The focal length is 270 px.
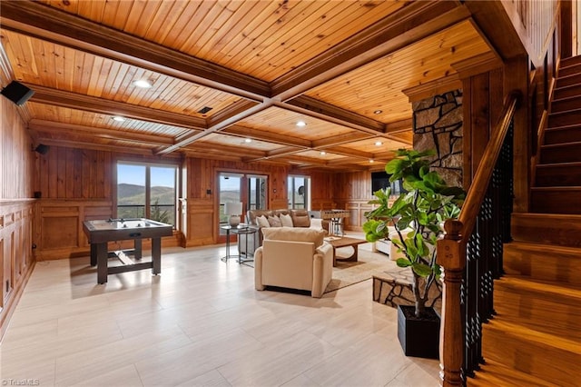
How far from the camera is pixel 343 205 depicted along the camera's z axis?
11.7 m

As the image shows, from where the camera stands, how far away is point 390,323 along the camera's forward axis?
2877 mm

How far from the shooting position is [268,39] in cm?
218

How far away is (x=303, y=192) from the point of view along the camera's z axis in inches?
442

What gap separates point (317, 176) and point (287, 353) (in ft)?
30.4

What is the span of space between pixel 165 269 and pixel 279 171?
17.5ft

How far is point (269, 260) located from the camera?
12.6ft

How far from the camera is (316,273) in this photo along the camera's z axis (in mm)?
3561

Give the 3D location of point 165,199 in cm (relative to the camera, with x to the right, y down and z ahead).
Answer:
(-352, 17, 756)

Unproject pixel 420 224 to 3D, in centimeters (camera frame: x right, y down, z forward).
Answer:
(113, 27, 232)

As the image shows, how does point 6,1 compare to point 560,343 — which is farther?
point 6,1

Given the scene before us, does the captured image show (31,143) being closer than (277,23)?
No

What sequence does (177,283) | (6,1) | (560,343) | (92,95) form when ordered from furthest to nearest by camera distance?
1. (177,283)
2. (92,95)
3. (6,1)
4. (560,343)

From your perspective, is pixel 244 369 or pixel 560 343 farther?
pixel 244 369

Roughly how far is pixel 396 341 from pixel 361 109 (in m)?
2.96

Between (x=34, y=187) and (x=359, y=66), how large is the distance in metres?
6.57

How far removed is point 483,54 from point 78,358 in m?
4.30

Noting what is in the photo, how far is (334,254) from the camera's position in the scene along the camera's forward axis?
521 cm

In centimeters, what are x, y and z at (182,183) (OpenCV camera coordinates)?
(-300, -29, 747)

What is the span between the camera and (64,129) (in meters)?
4.78

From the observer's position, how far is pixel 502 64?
7.47ft

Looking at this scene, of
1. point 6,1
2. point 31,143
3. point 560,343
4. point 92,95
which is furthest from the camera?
point 31,143

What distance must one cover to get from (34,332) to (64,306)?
2.19 ft
